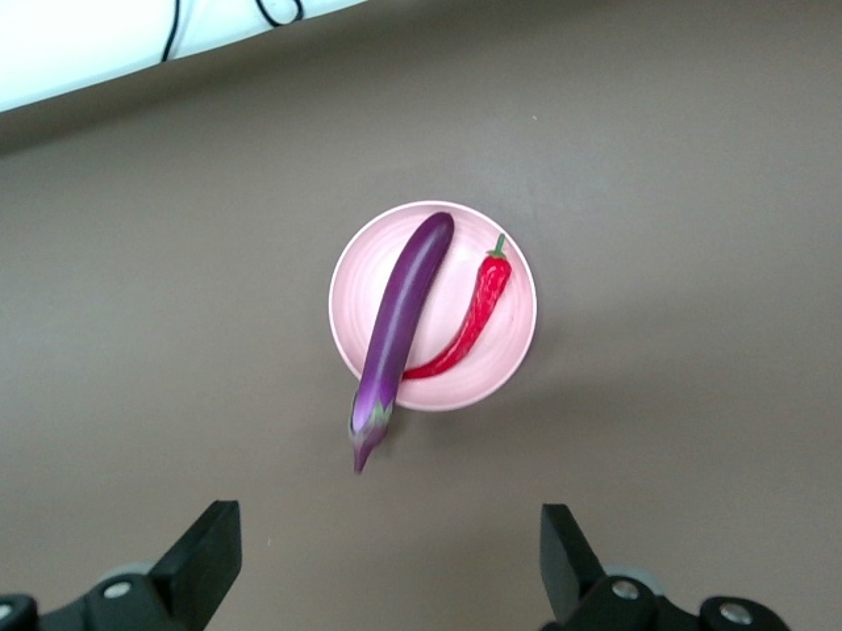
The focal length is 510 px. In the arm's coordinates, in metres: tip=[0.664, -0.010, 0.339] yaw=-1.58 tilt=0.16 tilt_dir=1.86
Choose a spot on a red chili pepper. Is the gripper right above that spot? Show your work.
Red chili pepper: pixel (471, 322)
Spot straight below the gripper: (466, 340)
Offset right in the image ~ 0.006 m
Offset up in the image ~ 0.018 m
Image right, in the arm's axes = (cos(yaw), sin(yaw)) = (cos(-1.58), sin(-1.58)) = (-0.009, -1.000)
Image up, in the arm's axes = (-sin(yaw), cos(yaw)) = (1.000, -0.009)
Move = offset right * image right + offset up * image up = 0.006 * (-0.009, -1.000) + 0.018 * (1.000, -0.009) = (0.018, -0.006) m
New position = tip + move = (0.664, -0.010) + (0.018, -0.006) = (0.682, -0.016) m
Distance to move = sqrt(0.018**2 + (-0.006)**2) = 0.019 m
Lined up (within 0.02 m)? 0.019 < 0.02, so yes
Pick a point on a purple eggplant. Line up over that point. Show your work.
Purple eggplant: pixel (401, 317)
Spot straight below the gripper: (466, 340)
Offset right in the image ~ -0.056 m
Offset up in the image ~ 0.025 m
Image right, in the arm's axes = (cos(yaw), sin(yaw)) = (cos(-1.58), sin(-1.58)) = (-0.009, -1.000)
Image up, in the arm's axes = (-sin(yaw), cos(yaw)) = (1.000, -0.009)
Move = offset right * image right + offset up * image up = -0.056 * (-0.009, -1.000) + 0.025 * (1.000, -0.009) = (0.026, 0.056) m
New position = tip + move = (0.664, -0.010) + (0.026, 0.056) = (0.690, 0.046) m
Distance to move = sqrt(0.026**2 + 0.056**2) = 0.062 m
Lined up to begin with (within 0.02 m)? 0.062 >= 0.02, so no
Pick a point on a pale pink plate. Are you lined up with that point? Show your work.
Pale pink plate: pixel (350, 283)
Spot straight below the gripper: (466, 340)
Offset right in the image ~ -0.113 m
Offset up in the image ~ 0.055 m
Image right, in the arm's axes = (cos(yaw), sin(yaw)) = (cos(-1.58), sin(-1.58)) = (-0.009, -1.000)
Image up, in the arm's axes = (-sin(yaw), cos(yaw)) = (1.000, -0.009)
Move = offset right * image right + offset up * image up = -0.113 * (-0.009, -1.000) + 0.055 * (1.000, -0.009) = (0.056, 0.113) m
New position = tip + move = (0.664, -0.010) + (0.056, 0.113) = (0.720, 0.103) m
Distance to move = sqrt(0.056**2 + 0.113**2) = 0.126 m
Lined up (within 0.02 m)? 0.126 >= 0.02, so no
